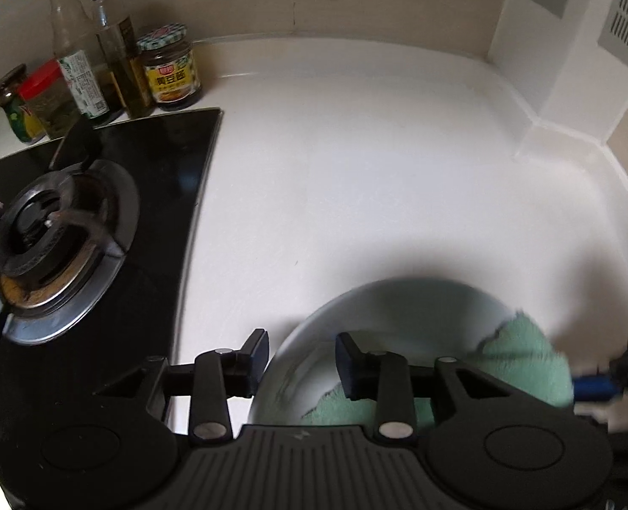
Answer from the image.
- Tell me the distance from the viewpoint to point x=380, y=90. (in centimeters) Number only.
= 35.9
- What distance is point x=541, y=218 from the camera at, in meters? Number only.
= 0.268
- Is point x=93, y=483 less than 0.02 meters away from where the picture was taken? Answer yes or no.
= no
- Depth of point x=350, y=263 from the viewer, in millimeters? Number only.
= 234
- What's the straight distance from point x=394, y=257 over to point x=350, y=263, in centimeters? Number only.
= 3.5
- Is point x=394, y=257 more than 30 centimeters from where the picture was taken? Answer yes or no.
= no
